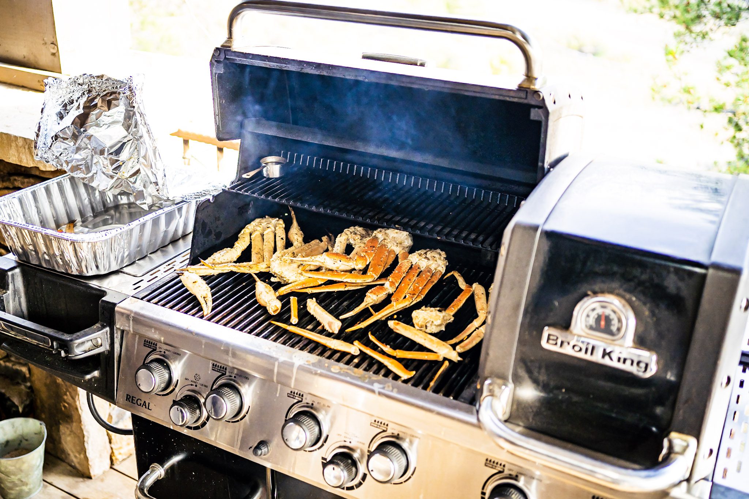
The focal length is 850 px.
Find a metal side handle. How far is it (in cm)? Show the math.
Position in the image: (583, 462)
Edges: (478, 420), (685, 479)
Span in pixels = sqrt((685 - 478)^2 + (479 - 420)^2) = 215 px
Physical span ≈ 30.3 cm
Distance = focal length * physical span / span in pixels = 850 * 30.3 / 215 = 119.8 cm
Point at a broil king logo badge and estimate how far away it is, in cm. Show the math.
Position in the image: (602, 336)
Edges: (545, 327), (656, 355)
Span in pixels = sqrt((656 - 545)^2 + (355 - 327)^2) = 114 px
Physical span ≈ 16.2 cm
Distance = focal length * physical span / span in pixels = 850 * 16.2 / 114 = 120.8 cm
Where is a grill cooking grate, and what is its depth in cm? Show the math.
Position in the image: (257, 322)
Edges: (137, 295), (478, 349)
Span in pixels = sqrt((478 - 137)^2 + (349 - 295)^2) = 345 px
Physical span ≈ 63.7 cm
Distance = focal length * physical span / span in pixels = 850 * 63.7 / 345 = 156.9 cm
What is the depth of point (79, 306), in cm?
168.0
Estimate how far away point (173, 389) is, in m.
1.554
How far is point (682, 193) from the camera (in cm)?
130.5
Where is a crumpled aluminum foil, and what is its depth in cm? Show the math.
Position in the image: (109, 141)
Edges: (45, 93), (195, 198)
Span in pixels = sqrt((195 - 45)^2 + (198 - 93)^2) = 183 px
Physical span ≈ 39.7 cm
Distance = focal length * physical span / span in pixels = 850 * 39.7 / 183 = 184.4 cm
